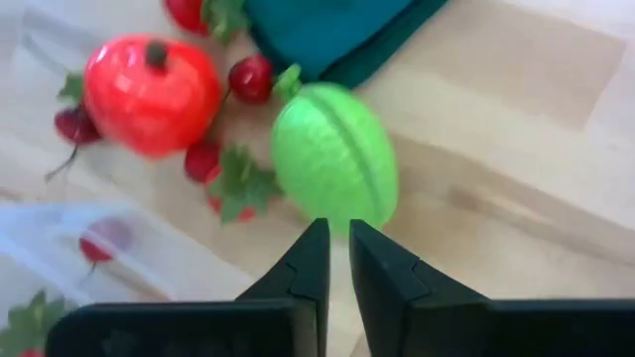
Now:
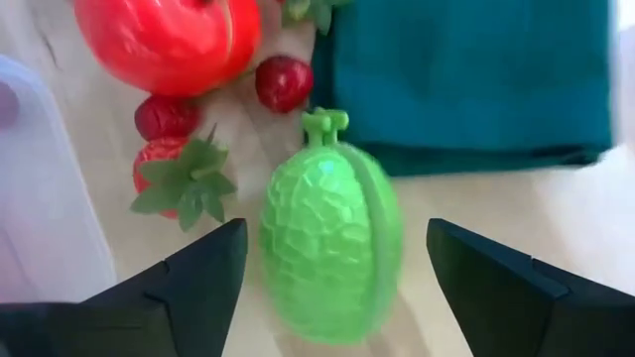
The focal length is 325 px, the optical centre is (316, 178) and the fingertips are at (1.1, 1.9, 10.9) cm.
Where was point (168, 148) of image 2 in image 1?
[215, 171]
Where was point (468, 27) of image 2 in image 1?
out of view
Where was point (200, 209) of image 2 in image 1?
[265, 197]
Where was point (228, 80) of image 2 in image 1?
[216, 105]
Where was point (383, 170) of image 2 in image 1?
[342, 87]
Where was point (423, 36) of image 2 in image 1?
out of view
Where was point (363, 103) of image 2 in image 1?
[304, 47]
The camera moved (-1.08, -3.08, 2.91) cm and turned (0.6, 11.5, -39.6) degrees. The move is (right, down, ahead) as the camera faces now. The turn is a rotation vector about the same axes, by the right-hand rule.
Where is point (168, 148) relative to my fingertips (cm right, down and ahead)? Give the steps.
Same point in image 1: (215, 171)
Lens distortion: small
With the camera's turn undone = (215, 171) rotated by (-0.6, -11.5, 39.6) degrees = (173, 83)
Shift in y = 83 - 148 = -65 px
Pixels from centre = 83 - 178 = -95 px
Depth = (focal length × move down - pixels from centre × move ahead) / shift = (325 × (-3.08) - (-95) × 2.91) / (-65) = (-1001 - (-276.45)) / (-65) = -724.55 / (-65) = 11.1 cm
Right of the camera = (x - centre x) × depth / focal length = (168 - 316) × 11.1 / 325 = -5.1 cm
Down from the camera = (y - centre y) × depth / focal length = (148 - 178) × 11.1 / 325 = -1.0 cm
From the fingertips = (right, down, depth) - fingertips = (-5.1, -1.0, 11.1) - (1.1, 1.9, 10.9) = (-6.2, -2.9, 0.2) cm
Would the fingertips close on that exact spot? no
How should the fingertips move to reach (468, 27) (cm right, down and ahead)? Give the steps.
Same point in image 1: out of view, so can't triangulate
Depth by eye ≈ 13.1 cm
Right of the camera = (x - centre x) × depth / focal length = (468 - 316) × 13.1 / 325 = 6.1 cm
Down from the camera = (y - centre y) × depth / focal length = (27 - 178) × 13.1 / 325 = -6.1 cm
From the fingertips = (right, down, depth) - fingertips = (6.1, -6.1, 13.1) - (1.1, 1.9, 10.9) = (5.0, -8.0, 2.2) cm
Would the fingertips close on that exact spot? no
